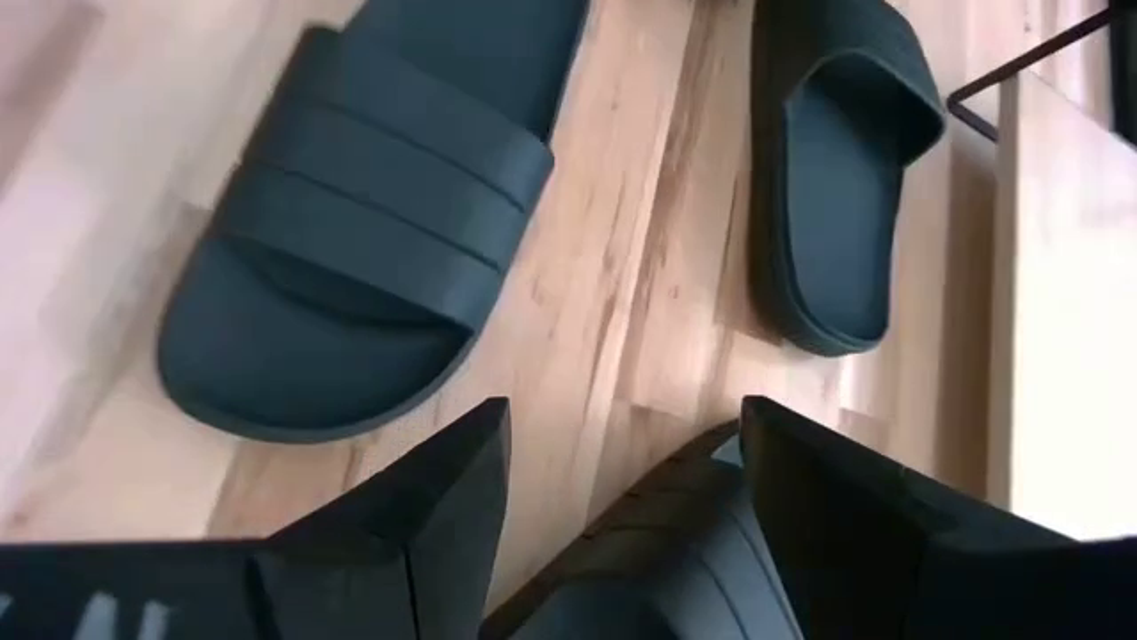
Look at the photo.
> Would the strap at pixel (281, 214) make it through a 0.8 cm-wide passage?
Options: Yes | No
No
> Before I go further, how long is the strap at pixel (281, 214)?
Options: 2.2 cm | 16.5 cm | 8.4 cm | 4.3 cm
8.4 cm
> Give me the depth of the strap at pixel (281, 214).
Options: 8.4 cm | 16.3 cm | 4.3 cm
16.3 cm
